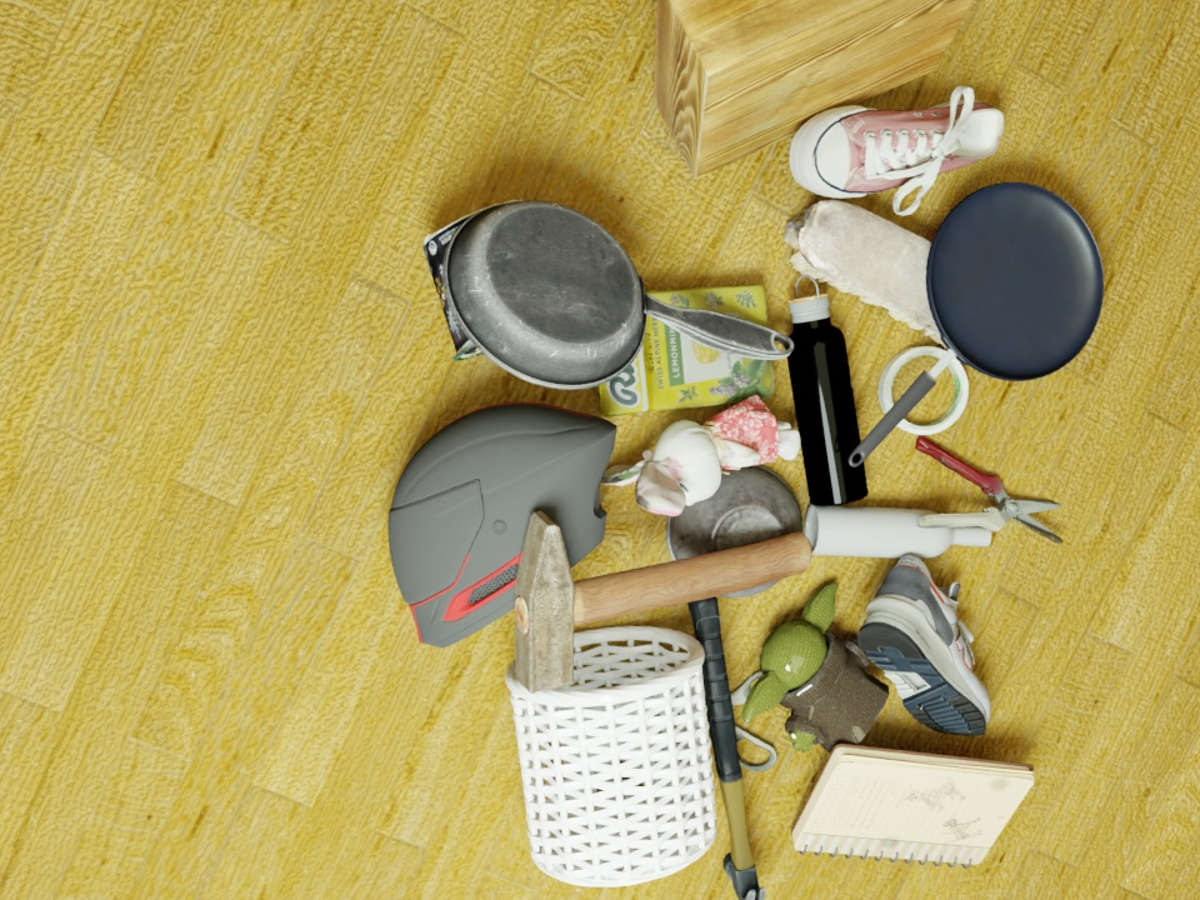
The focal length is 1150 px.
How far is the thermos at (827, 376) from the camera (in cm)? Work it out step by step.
Opposite edges: (802, 276), (838, 504)
Real size parallel to the image plane ≈ 23.5 cm
Size in the image = sqrt((838 - 802)^2 + (504 - 276)^2) = 231 px
Distance = focal length * real size / size in the image = 1150 * 23.5 / 231 = 117.0 cm
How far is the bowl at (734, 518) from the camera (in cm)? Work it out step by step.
Opposite edges: (666, 536), (799, 505)
Real size parallel to the image plane ≈ 13.9 cm
Size in the image = sqrt((799 - 666)^2 + (536 - 505)^2) = 137 px
Distance = focal length * real size / size in the image = 1150 * 13.9 / 137 = 116.7 cm
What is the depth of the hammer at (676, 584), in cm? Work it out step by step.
Opposite edges: (522, 545), (807, 568)
Real size parallel to the image plane ≈ 26.3 cm
Size in the image = sqrt((807 - 522)^2 + (568 - 545)^2) = 286 px
Distance = focal length * real size / size in the image = 1150 * 26.3 / 286 = 105.8 cm
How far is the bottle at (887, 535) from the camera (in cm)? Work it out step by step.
Opposite edges: (803, 529), (992, 536)
Real size parallel to the image plane ≈ 19.8 cm
Size in the image = sqrt((992 - 803)^2 + (536 - 529)^2) = 189 px
Distance = focal length * real size / size in the image = 1150 * 19.8 / 189 = 120.5 cm
